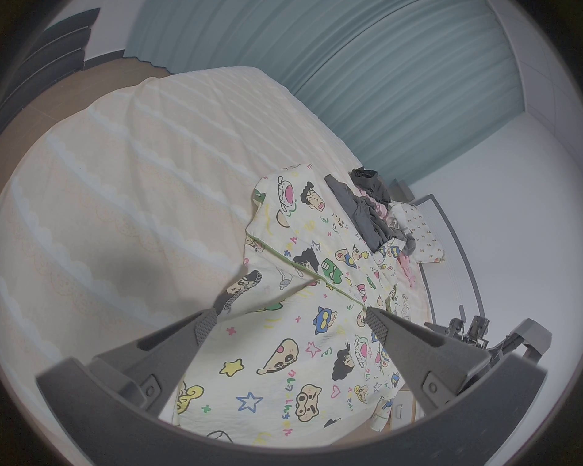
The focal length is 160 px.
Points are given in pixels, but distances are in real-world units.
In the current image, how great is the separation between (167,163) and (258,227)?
145 millimetres

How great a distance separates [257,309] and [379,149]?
1797 mm

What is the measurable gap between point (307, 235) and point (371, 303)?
228mm

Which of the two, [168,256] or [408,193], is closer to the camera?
[168,256]

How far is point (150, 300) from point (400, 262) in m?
0.864

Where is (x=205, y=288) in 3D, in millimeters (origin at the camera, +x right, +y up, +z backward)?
(-83, -54, -137)

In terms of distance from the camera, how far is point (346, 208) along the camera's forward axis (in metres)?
0.457

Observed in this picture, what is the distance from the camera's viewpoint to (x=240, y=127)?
0.296 metres

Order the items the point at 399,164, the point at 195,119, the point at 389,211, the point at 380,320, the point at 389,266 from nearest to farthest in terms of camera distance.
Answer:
1. the point at 380,320
2. the point at 195,119
3. the point at 389,266
4. the point at 389,211
5. the point at 399,164

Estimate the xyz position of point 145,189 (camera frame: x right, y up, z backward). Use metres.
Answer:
(-0.156, 0.046, -0.129)

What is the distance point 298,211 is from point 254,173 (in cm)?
10.1

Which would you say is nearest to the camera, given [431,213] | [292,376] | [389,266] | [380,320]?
[380,320]

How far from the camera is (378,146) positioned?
135.4 centimetres

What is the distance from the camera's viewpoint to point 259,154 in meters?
0.296

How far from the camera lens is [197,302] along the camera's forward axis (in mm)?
127

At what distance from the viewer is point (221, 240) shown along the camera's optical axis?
17.1cm

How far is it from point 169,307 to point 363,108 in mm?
1647

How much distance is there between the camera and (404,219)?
0.677 metres

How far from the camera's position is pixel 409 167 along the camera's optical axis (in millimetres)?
1514

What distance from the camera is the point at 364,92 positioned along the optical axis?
0.958m

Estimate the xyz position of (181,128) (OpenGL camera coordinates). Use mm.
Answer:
(-173, 164, -190)

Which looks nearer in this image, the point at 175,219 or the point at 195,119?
the point at 175,219

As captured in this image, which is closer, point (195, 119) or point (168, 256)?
point (168, 256)
